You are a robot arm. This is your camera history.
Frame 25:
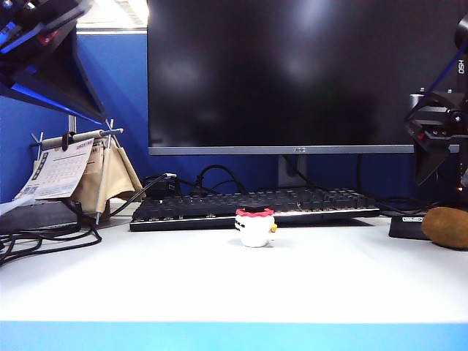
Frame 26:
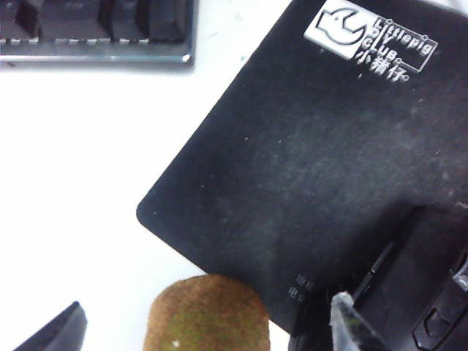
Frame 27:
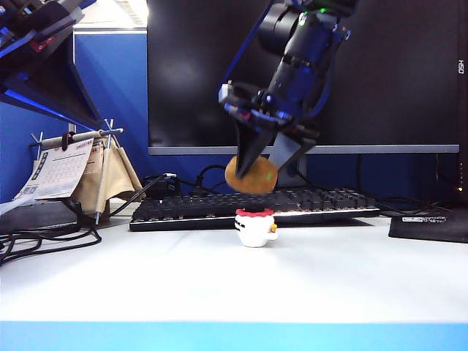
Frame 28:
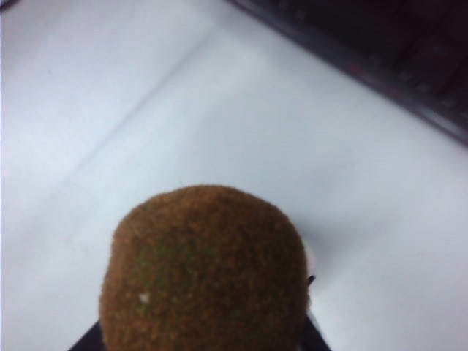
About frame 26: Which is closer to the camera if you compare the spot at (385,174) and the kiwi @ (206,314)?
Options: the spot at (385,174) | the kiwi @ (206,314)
the kiwi @ (206,314)
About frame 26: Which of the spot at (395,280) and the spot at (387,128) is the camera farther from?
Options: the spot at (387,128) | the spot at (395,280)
the spot at (387,128)
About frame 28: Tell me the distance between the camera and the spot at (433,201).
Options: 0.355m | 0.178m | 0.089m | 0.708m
0.178m
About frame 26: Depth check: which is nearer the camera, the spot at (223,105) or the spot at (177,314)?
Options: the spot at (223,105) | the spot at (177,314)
the spot at (177,314)
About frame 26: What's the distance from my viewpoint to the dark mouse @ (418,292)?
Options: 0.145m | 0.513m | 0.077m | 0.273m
0.145m
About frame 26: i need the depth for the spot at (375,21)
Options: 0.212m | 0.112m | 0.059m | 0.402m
0.212m
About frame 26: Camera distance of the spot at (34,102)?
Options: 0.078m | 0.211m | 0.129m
0.211m
